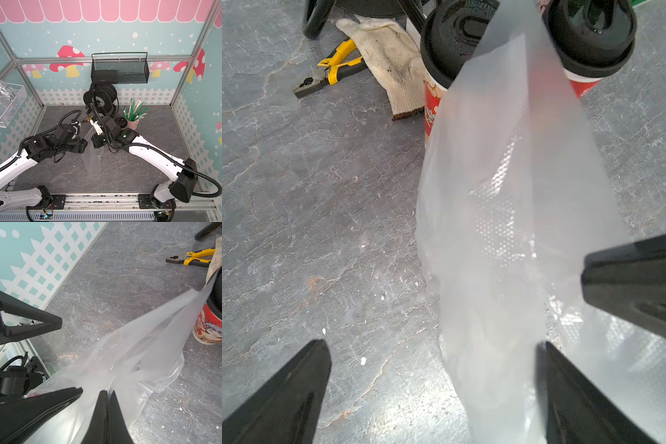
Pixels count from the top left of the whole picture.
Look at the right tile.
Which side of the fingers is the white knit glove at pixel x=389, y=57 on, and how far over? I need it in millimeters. left: 58
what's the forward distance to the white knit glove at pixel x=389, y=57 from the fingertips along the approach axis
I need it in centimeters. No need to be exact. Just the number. 38
